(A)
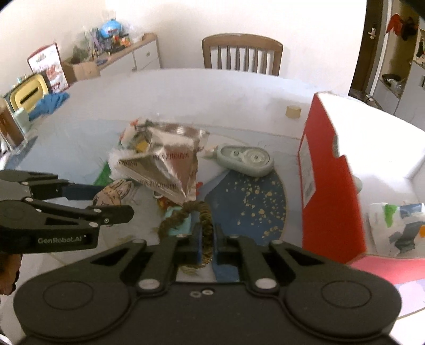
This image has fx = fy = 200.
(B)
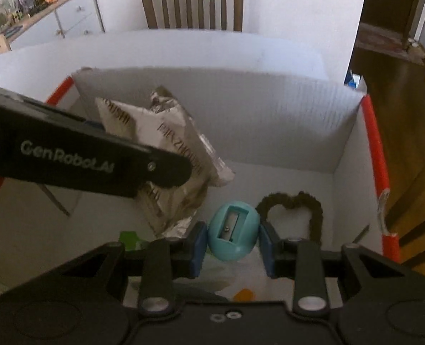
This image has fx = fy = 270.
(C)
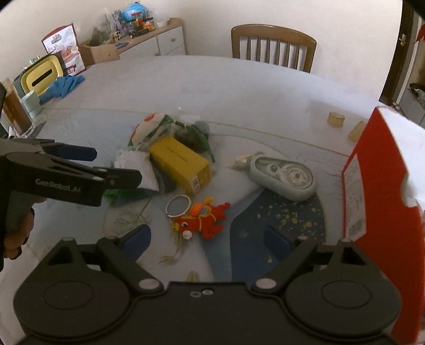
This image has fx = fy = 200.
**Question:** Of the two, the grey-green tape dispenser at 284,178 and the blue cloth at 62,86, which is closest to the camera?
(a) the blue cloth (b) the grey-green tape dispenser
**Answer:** b

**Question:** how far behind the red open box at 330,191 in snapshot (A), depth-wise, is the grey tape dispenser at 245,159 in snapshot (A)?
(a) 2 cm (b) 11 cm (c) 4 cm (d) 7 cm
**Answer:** b

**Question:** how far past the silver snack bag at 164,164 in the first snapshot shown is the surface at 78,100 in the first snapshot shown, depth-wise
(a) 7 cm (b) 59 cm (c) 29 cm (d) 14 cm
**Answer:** c

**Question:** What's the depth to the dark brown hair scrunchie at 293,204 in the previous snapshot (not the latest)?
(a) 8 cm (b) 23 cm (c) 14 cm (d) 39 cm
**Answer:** b

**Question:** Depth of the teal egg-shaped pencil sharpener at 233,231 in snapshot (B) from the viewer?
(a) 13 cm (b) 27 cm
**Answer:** a

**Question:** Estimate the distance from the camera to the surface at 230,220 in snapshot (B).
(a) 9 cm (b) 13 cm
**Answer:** b

